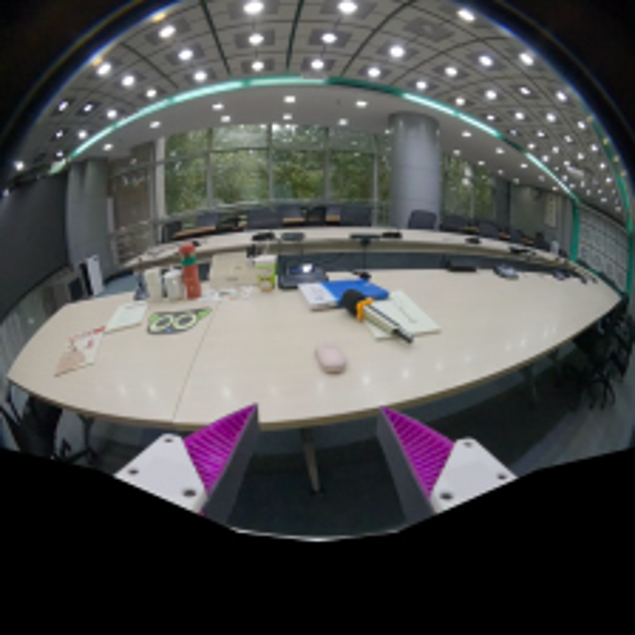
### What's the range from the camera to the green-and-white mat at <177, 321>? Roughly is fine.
74 cm

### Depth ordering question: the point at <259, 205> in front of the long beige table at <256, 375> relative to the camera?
No

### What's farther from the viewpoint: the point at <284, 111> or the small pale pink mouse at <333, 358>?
The point at <284, 111>

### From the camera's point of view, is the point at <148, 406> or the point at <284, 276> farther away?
The point at <284, 276>

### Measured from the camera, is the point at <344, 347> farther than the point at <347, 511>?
No

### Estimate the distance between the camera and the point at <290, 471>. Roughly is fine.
106 cm

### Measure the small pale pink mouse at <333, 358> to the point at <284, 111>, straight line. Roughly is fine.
502 cm

